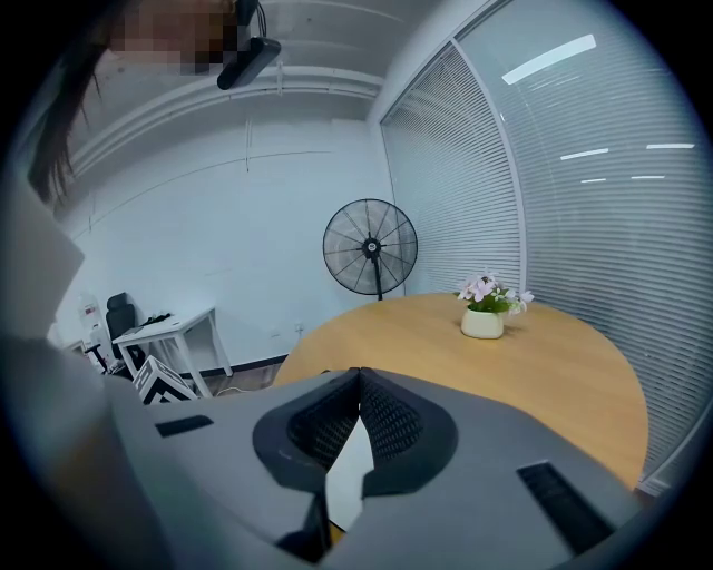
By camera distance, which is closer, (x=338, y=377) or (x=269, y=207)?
(x=338, y=377)

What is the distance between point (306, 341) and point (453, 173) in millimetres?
1240

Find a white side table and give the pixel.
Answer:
(167, 334)

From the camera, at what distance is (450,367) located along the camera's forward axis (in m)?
0.331

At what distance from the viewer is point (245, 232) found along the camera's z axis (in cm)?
138.5

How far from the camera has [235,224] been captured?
4.406 feet

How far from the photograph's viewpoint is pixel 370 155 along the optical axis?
5.298ft

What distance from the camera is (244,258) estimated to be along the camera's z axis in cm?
141.7

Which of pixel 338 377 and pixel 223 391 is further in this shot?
pixel 223 391

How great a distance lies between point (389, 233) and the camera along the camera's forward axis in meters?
1.318

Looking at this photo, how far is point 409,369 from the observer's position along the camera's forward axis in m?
0.355

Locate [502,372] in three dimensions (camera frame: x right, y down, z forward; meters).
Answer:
(0.306, 0.186, 0.270)

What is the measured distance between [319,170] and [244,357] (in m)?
2.132

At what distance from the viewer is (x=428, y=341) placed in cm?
45.5

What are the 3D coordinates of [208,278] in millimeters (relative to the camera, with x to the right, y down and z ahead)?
(-1483, -64, 1326)

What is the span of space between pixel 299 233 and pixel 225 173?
3.341 ft

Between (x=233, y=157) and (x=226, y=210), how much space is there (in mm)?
585

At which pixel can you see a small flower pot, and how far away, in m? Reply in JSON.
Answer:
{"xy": [485, 317], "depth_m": 0.397}

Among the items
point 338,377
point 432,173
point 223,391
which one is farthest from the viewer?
point 223,391
